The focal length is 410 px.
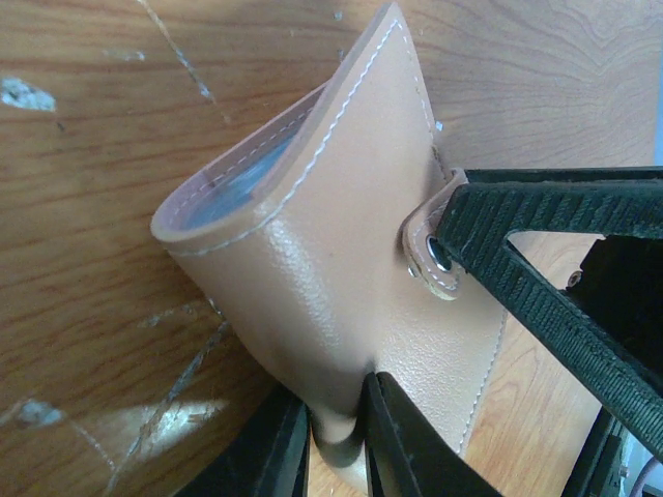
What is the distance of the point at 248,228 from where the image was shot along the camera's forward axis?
0.062 m

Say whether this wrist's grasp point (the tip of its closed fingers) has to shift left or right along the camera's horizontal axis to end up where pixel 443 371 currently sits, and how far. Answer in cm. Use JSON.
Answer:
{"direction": "right", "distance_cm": 3.3}

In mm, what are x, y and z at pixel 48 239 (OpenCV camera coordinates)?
(-42, -1, 60)

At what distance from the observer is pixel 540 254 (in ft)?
0.684

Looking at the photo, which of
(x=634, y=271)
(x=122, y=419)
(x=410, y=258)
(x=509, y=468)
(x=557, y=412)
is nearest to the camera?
(x=122, y=419)

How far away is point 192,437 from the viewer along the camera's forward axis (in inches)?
3.15

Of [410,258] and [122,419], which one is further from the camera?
[410,258]

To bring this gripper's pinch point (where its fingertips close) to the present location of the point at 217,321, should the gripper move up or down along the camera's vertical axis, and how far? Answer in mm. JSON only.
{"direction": "up", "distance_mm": 20}

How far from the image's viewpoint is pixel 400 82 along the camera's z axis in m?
0.092

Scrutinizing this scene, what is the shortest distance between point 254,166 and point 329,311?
1.20 inches

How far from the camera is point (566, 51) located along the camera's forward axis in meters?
0.202

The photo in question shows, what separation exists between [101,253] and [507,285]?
82 millimetres

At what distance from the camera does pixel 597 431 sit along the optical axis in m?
0.361

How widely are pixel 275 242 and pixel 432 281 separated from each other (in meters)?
0.050

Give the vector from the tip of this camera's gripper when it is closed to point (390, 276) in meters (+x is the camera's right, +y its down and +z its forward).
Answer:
(0.013, -0.028, 0.001)

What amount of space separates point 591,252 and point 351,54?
105mm

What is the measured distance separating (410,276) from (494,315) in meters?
0.057

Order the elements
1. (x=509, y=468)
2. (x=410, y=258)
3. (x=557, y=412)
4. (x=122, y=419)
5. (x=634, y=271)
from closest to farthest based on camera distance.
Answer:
(x=122, y=419) → (x=410, y=258) → (x=634, y=271) → (x=509, y=468) → (x=557, y=412)

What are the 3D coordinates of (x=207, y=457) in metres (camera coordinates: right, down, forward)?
(-0.025, 0.043, 0.083)

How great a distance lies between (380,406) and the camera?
0.075 metres

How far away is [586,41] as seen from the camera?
0.728 ft

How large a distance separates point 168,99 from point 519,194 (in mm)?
73

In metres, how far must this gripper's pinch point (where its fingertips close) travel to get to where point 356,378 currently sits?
0.013

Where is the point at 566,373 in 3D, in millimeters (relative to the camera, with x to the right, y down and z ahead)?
(159, 83, 268)

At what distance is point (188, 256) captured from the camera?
6.4 centimetres

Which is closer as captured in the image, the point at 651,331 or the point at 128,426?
the point at 128,426
